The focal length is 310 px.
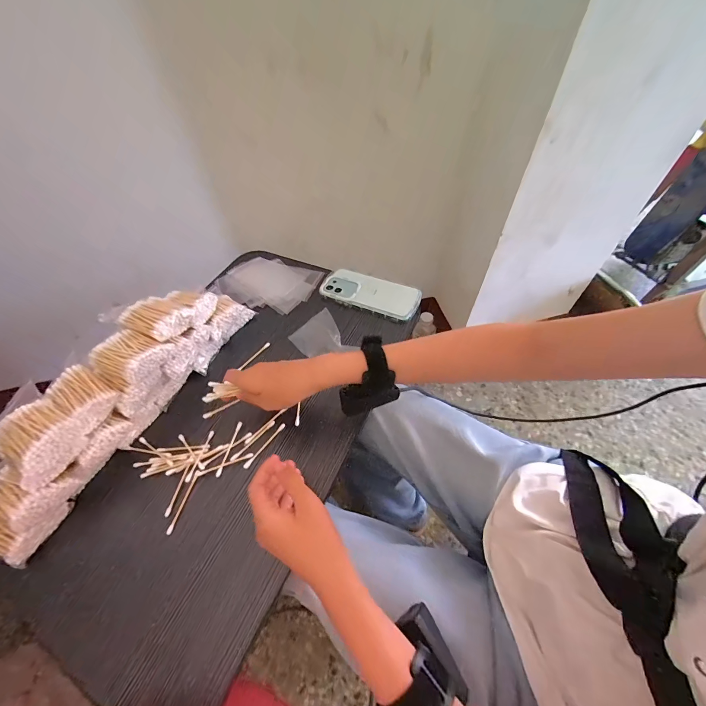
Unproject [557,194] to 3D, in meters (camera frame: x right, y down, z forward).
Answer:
(0.388, -0.301, 0.589)

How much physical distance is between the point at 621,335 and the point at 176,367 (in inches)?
19.05

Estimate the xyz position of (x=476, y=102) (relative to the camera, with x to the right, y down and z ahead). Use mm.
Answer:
(195, -394, 487)

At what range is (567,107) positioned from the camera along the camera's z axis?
18.37 inches

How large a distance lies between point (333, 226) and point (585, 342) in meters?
0.63

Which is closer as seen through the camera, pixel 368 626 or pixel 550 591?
pixel 368 626

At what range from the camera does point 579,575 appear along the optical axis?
310mm

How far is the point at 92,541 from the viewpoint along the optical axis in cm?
38.4

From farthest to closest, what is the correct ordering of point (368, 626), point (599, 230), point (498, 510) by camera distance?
point (599, 230)
point (498, 510)
point (368, 626)

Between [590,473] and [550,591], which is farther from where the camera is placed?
[590,473]

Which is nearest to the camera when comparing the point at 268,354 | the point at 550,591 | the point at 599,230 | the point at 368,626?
the point at 368,626

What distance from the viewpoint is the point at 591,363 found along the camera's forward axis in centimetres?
27.4

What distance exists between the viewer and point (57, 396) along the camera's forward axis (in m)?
0.36

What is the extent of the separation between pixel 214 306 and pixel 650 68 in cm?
73.7

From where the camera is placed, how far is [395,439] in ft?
1.47

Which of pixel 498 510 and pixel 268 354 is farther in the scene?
pixel 268 354

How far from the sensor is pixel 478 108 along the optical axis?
50.4 centimetres

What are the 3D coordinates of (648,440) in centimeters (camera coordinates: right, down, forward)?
(78.9, 23.4, 82.7)

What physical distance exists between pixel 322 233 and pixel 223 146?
27.2cm

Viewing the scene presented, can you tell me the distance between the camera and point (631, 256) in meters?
0.97

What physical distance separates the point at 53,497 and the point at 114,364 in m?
0.15

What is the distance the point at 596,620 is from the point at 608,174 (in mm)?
740

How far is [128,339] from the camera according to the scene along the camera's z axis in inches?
15.27
